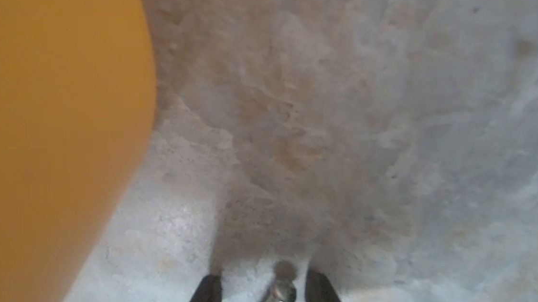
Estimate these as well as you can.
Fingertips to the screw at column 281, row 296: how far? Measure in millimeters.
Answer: Close to 6 millimeters.
